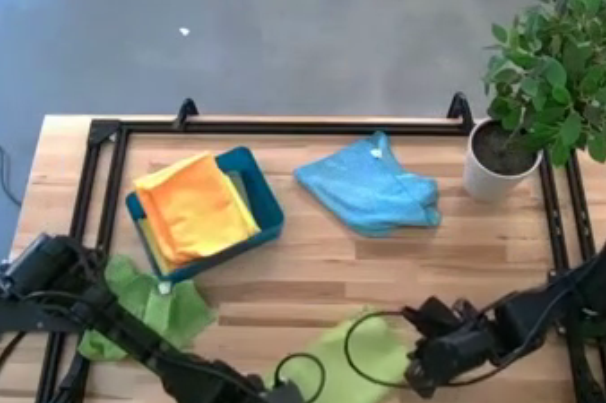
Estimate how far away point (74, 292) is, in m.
0.901
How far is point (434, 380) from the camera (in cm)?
87.0
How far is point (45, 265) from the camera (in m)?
0.667
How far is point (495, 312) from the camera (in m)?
0.785
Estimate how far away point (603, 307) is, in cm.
88.9
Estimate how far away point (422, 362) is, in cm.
86.9
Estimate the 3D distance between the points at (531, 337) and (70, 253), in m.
0.594
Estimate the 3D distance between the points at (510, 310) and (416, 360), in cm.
17.6
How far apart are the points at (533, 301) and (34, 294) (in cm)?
61.9
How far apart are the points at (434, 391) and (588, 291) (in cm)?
28.2
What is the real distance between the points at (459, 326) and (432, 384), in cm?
9.6
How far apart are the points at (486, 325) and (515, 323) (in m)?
0.040
